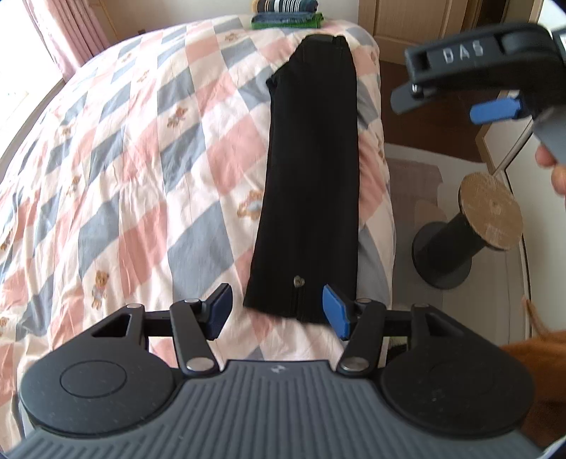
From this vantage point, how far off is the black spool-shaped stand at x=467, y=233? 63.1 centimeters or so.
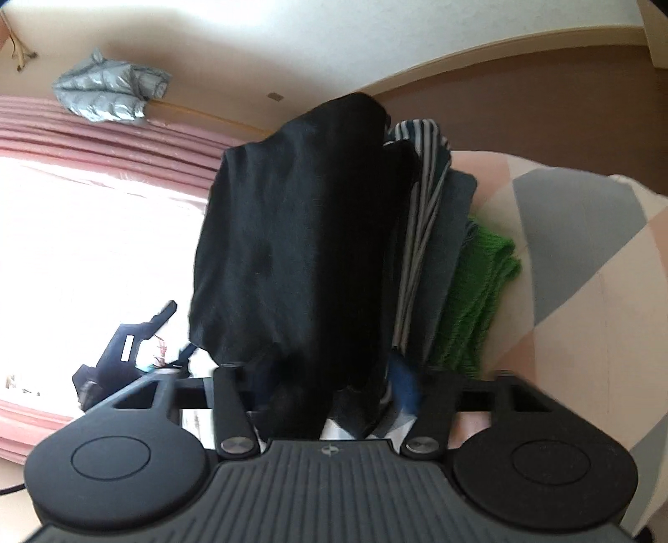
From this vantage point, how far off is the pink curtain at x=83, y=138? 117.7 centimeters or so.
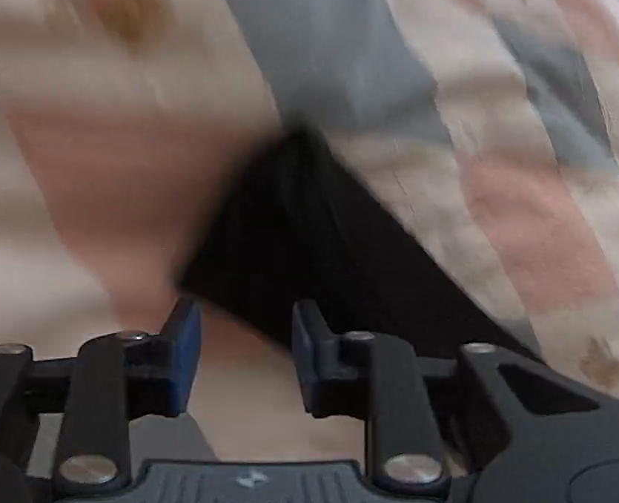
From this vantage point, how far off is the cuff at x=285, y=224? 26.7 centimeters or so.
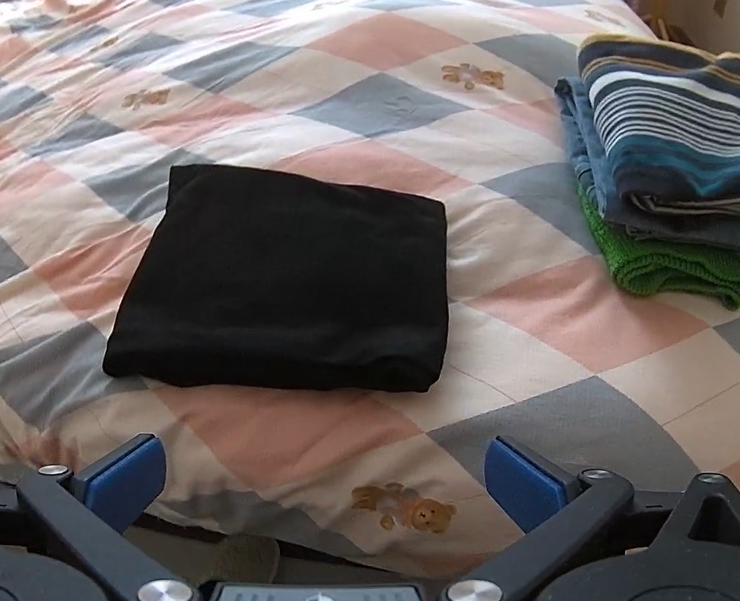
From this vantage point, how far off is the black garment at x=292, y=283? 43.0 centimeters or so.
